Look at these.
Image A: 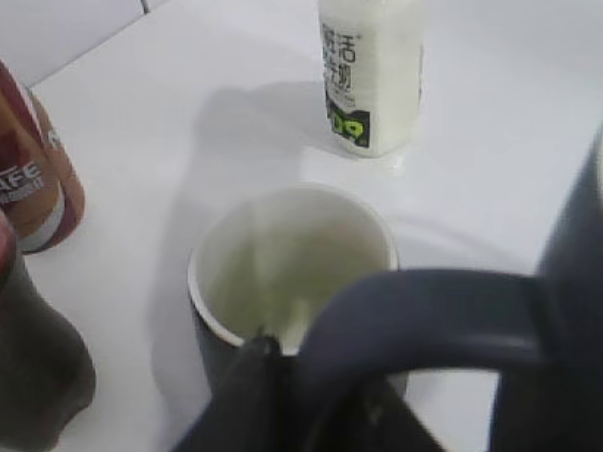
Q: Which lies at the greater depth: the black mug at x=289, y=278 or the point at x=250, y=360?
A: the black mug at x=289, y=278
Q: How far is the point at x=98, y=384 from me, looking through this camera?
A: 34.8 cm
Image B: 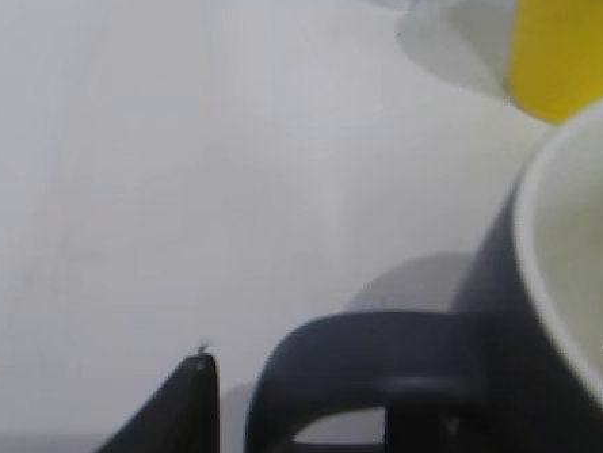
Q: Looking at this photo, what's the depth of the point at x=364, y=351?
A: 9.6 cm
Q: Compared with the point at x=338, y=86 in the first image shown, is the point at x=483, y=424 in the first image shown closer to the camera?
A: yes
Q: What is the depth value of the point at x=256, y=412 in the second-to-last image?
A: 9.2 cm
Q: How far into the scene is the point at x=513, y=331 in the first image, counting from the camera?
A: 7.7 cm
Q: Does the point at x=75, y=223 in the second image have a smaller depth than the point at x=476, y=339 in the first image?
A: no
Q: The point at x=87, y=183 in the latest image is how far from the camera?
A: 21.7 cm
